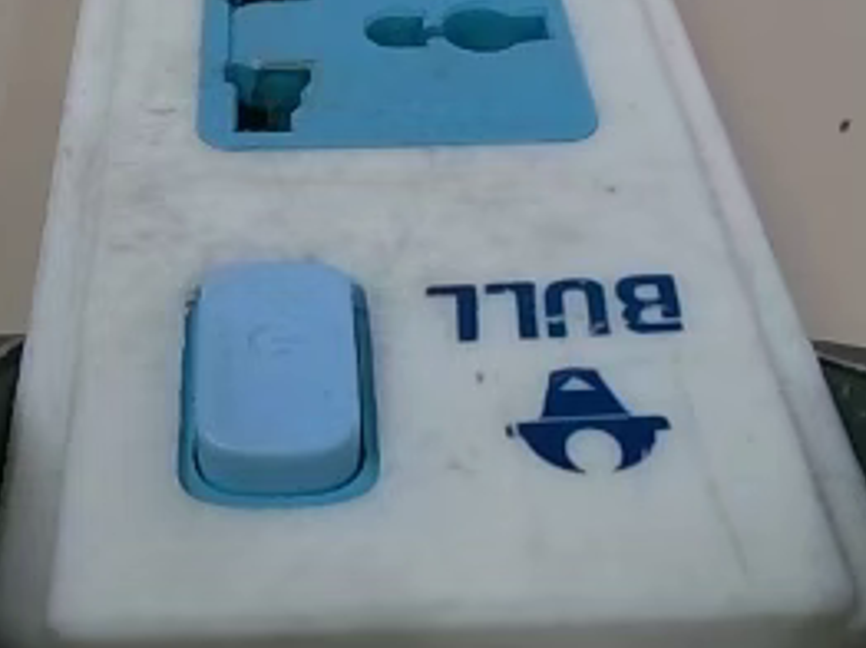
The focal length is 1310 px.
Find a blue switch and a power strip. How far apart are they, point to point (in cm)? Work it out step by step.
Blue switch: at (275, 342), depth ≈ 8.4 cm
Power strip: at (437, 504), depth ≈ 7.9 cm
Offset across the image ≈ 1.4 cm
Depth offset = 8.4 - 7.9 = 0.5 cm
Total distance = √(offset across the image² + depth offset²) = √(1.4² + 0.5²) = 1.5 cm
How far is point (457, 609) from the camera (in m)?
0.074
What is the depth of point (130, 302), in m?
0.091
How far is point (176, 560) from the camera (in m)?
0.076
